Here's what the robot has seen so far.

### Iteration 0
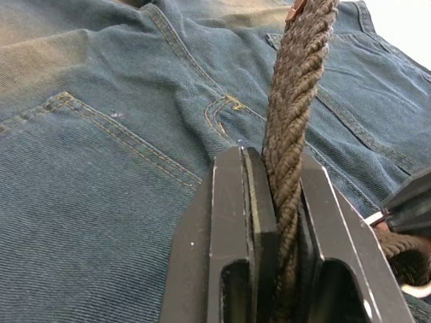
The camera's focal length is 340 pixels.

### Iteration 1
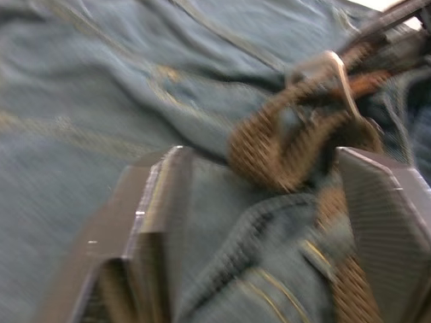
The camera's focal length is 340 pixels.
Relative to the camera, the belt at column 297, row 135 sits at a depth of 18.1cm.
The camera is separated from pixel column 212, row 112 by 21.6cm.
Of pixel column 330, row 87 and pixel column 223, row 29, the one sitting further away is pixel column 223, row 29.
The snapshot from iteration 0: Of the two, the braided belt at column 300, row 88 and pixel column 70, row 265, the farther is pixel column 70, row 265.
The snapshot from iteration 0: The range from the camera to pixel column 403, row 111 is 28.5cm.
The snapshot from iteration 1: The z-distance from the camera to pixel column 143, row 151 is 19.5cm.
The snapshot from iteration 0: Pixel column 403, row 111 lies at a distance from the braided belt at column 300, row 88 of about 26.6cm.
